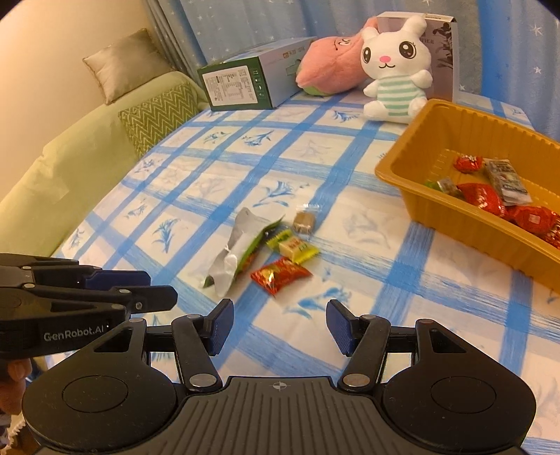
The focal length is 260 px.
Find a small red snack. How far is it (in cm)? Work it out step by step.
Location: (282, 272)
Endpoints: (274, 262), (286, 285)
Apparent span = sqrt((286 - 274)^2 + (285 - 262)^2) = 26 px
True span: about 2.4 cm
Distance = focal length * true span / apparent span = 260 * 2.4 / 26 = 24.0 cm
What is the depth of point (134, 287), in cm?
15.5
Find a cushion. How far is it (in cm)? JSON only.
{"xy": [131, 62], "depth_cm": 105.0}
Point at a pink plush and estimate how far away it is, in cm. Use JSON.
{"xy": [331, 68], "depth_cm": 42.8}
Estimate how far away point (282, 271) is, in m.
0.233
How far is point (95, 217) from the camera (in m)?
0.444
